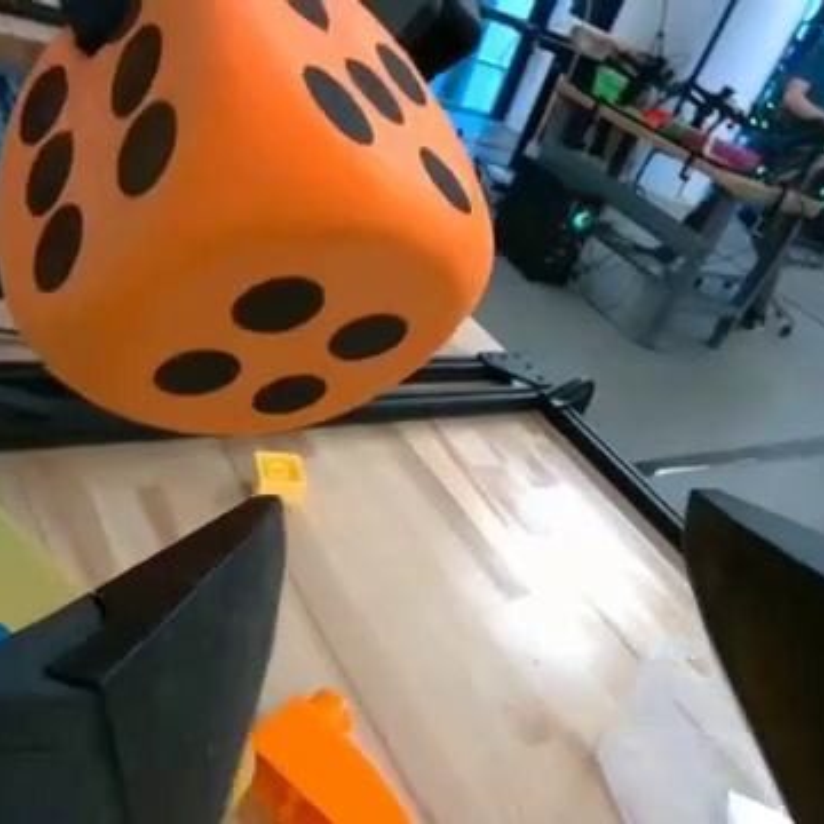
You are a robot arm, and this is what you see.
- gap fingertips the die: 6.1 centimetres.
